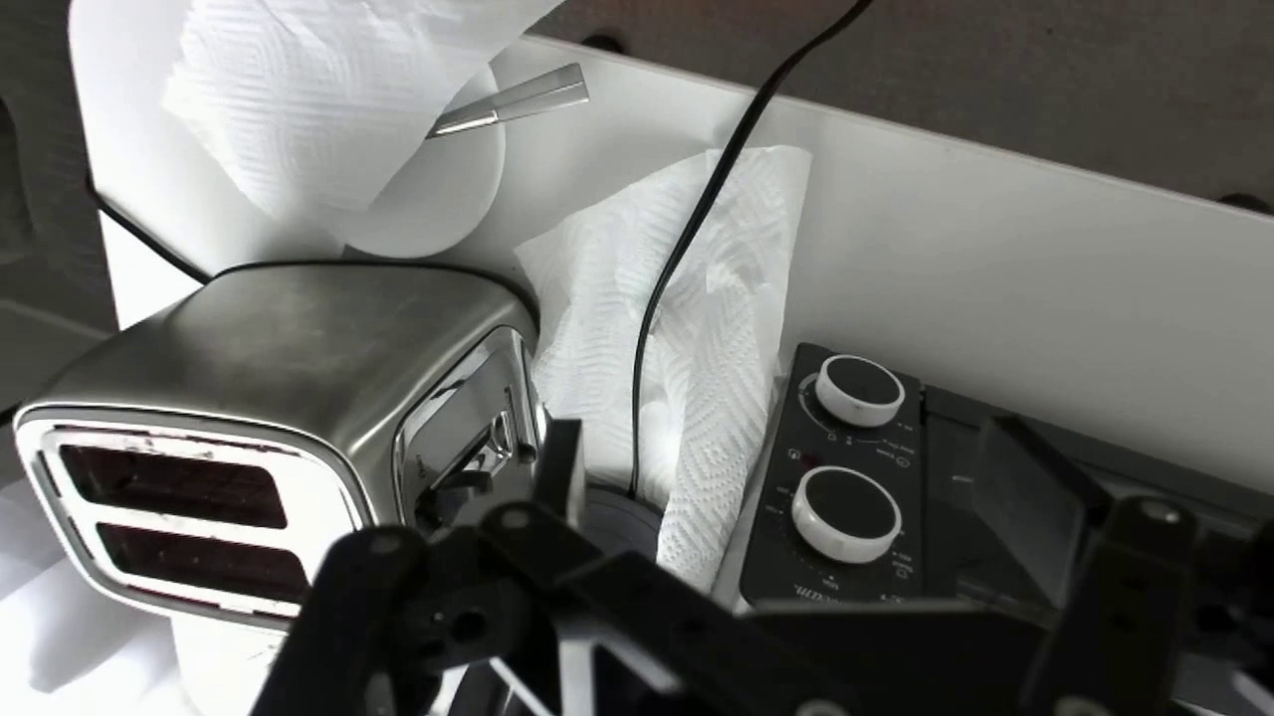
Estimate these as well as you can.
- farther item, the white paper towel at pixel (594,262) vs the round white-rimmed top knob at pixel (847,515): The white paper towel
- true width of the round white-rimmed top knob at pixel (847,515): 4.1 centimeters
